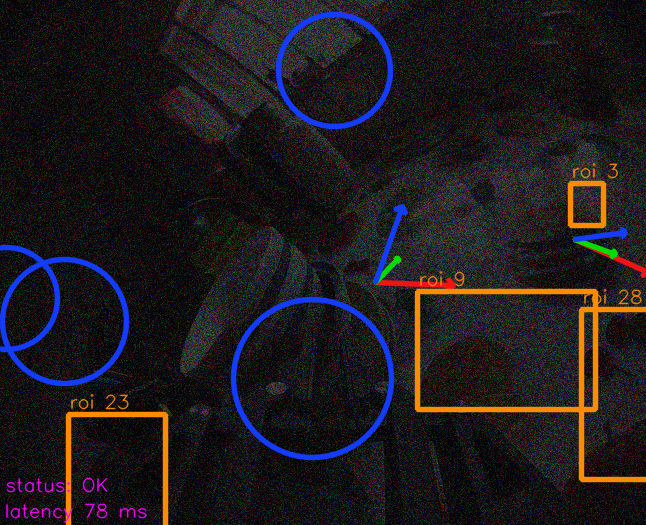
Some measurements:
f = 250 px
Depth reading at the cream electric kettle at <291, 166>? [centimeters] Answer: approximately 38.6 cm
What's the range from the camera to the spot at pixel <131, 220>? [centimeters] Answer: approximately 85.6 cm
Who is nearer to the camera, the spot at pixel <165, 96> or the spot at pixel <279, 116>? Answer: the spot at pixel <279, 116>
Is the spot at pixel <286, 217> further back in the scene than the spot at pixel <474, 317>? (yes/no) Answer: yes
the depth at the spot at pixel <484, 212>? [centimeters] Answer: approximately 19.4 cm
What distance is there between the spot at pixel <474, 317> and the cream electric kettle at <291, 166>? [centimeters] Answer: approximately 35.4 cm
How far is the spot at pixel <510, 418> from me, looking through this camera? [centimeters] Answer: approximately 9.3 cm
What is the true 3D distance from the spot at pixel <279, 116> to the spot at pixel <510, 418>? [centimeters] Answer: approximately 47.8 cm
